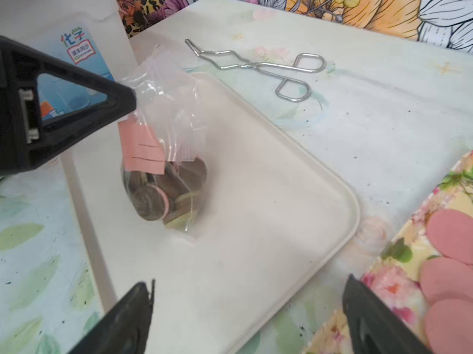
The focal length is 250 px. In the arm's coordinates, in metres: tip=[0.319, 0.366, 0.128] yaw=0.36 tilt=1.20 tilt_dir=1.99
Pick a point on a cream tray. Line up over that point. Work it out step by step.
Cream tray: pixel (286, 204)
Going straight down, the gripper lands at: (270, 339)
Error right in the picture ≈ 0.018 m
Error up in the picture ≈ 0.098 m
Picture right, in the arm's axes = (cos(yaw), sin(yaw)) = (cos(0.36), sin(0.36)) = (0.936, 0.352)
Picture up, in the arm's axes = (-sin(yaw), cos(yaw)) = (-0.352, 0.936)
Move = error right * picture right + error up * picture up = 0.018 * (0.936, 0.352) + 0.098 * (-0.352, 0.936) = (-0.018, 0.098) m
New position = tip + move = (0.319, 0.366) + (-0.018, 0.098) = (0.301, 0.464) m
Distance to move = sqrt((-0.018)^2 + 0.098^2) = 0.100 m
Lined up before moving (within 0.02 m)? 0.100 >= 0.02, so no
